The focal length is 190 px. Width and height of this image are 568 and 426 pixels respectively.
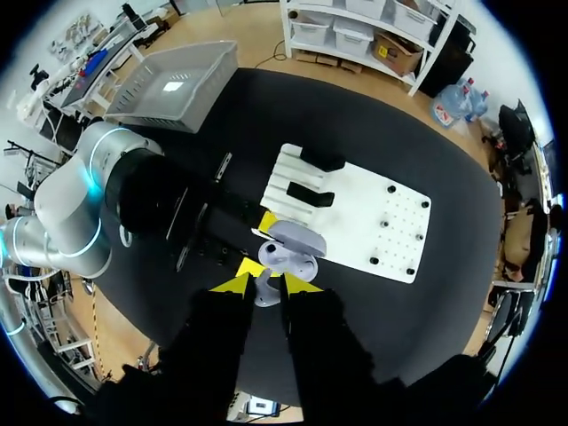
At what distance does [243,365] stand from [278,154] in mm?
391

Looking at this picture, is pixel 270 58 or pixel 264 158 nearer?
pixel 264 158

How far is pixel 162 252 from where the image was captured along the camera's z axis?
0.981 feet

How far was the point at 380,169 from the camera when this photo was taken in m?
0.286

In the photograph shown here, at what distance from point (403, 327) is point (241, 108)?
53.0 centimetres

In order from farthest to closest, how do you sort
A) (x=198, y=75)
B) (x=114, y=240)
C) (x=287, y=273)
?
1. (x=198, y=75)
2. (x=114, y=240)
3. (x=287, y=273)

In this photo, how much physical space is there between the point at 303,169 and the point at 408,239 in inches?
8.58

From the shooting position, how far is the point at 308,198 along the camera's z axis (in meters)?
0.264

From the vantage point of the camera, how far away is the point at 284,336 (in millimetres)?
257

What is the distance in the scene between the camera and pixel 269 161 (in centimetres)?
30.9

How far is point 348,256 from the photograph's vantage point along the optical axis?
26.3 centimetres

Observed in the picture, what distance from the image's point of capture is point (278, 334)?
0.259 meters

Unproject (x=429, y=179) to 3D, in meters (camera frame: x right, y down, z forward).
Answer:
(0.304, -0.053, 0.270)

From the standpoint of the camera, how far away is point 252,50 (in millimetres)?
1349

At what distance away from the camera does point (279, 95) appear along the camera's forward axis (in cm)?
33.4

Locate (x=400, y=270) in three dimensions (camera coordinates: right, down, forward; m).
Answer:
(0.212, 0.105, 0.247)

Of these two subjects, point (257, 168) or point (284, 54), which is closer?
point (257, 168)

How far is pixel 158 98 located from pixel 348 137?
49.1cm

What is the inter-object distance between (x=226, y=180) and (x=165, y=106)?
293mm

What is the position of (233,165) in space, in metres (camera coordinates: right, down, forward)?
(-0.068, -0.072, 0.315)

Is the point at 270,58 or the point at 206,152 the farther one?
the point at 270,58

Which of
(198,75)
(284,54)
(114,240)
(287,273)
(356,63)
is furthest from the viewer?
(284,54)

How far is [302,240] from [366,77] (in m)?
1.711
